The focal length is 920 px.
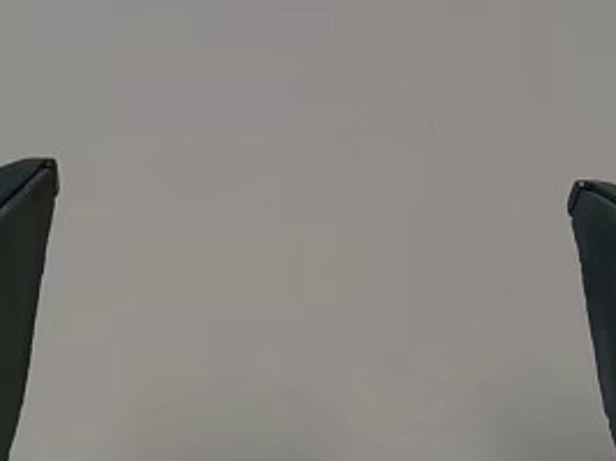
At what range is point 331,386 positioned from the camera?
0.660 feet

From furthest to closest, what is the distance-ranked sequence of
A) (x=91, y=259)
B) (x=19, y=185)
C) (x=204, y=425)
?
1. (x=91, y=259)
2. (x=204, y=425)
3. (x=19, y=185)

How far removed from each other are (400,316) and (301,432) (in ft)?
0.122

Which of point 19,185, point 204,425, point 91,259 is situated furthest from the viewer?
point 91,259

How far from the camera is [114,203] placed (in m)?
0.262

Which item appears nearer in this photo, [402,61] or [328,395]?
[328,395]

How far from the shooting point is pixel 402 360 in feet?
0.668

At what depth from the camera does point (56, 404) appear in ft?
0.685

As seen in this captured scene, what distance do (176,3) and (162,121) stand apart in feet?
0.266

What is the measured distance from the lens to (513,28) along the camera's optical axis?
0.297 m

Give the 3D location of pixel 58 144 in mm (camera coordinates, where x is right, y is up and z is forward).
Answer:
(-80, 28, 289)

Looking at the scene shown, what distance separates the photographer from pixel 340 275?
0.226 m

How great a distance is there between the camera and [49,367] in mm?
218

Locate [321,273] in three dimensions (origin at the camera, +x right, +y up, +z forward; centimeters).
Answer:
(0.3, -1.0, 22.8)

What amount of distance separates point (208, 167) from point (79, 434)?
0.094 metres

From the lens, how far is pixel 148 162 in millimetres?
274

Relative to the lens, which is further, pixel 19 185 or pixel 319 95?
pixel 319 95

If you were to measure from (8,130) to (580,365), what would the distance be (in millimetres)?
199

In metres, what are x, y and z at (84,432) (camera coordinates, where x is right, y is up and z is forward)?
(-0.050, -0.044, 0.202)

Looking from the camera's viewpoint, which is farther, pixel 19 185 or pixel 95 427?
pixel 95 427

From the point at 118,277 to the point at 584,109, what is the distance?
13.7 cm

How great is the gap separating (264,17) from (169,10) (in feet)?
0.138

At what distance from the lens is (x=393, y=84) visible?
11.21 inches
